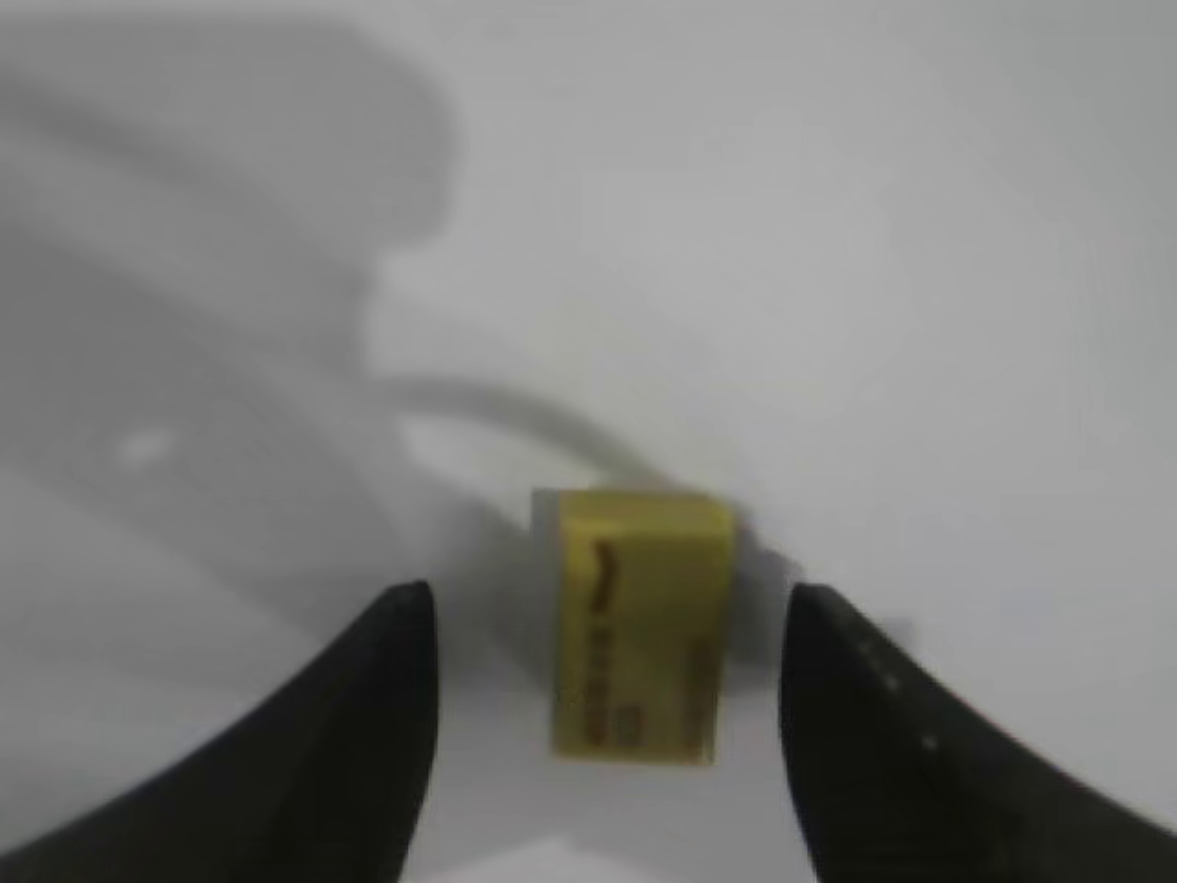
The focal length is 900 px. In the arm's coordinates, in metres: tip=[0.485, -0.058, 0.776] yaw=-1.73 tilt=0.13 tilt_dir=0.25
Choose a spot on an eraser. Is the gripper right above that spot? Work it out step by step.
Eraser: at (639, 619)
Spot straight below the gripper: (609, 675)
Gap right in the image ≈ 0.004 m
Gap up in the image ≈ 0.012 m
Image right, in the arm's axes = (cos(yaw), sin(yaw)) = (cos(-1.73), sin(-1.73)) = (-0.159, -0.987)
Image up, in the arm's axes = (-sin(yaw), cos(yaw)) = (0.987, -0.159)
Move = gap right × image right + gap up × image up = 0.004 × (-0.159, -0.987) + 0.012 × (0.987, -0.159) = (0.011, -0.006) m
Target = tip + move = (0.485, -0.058) + (0.011, -0.006) = (0.496, -0.064) m
Distance to move = √(0.011² + (-0.006)²) = 0.013 m
Lined up (within 0.02 m)? 0.013 < 0.02, so yes
